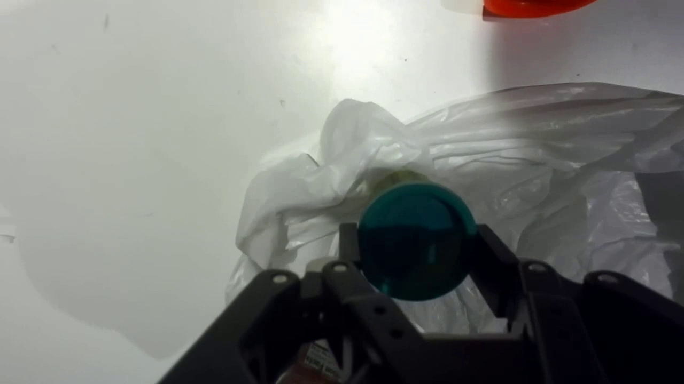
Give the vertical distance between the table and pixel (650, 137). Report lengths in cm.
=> 4.2 cm.
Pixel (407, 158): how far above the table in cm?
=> 3.7 cm.
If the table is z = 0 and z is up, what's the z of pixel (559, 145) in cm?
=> 3.9 cm.
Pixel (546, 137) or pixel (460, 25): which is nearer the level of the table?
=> Pixel (460, 25).
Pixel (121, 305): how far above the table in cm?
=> 0.0 cm.
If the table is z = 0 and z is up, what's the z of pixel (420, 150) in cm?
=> 3.5 cm.
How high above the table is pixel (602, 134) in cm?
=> 3.9 cm.
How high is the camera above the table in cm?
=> 23.6 cm.
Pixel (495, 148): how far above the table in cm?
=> 3.7 cm.
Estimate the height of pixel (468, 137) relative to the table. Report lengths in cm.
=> 3.6 cm.
